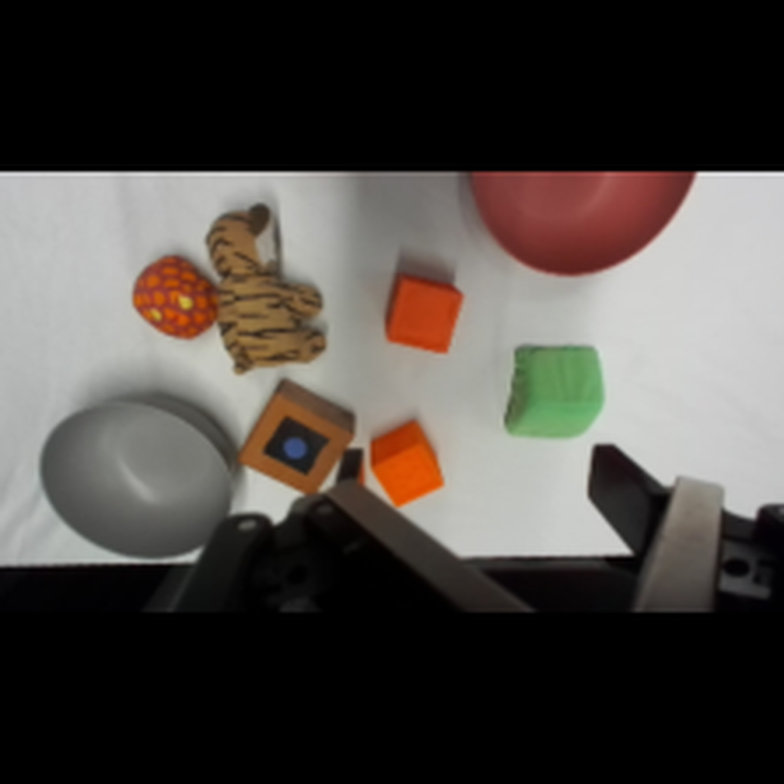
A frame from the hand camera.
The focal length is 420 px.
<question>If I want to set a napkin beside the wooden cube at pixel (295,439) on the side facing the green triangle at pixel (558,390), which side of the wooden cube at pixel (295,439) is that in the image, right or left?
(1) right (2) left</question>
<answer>1</answer>
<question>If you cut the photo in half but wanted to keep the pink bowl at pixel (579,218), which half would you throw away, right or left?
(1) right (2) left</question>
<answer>2</answer>
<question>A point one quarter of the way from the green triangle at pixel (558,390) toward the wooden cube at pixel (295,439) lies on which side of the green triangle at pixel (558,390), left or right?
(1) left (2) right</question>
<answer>1</answer>
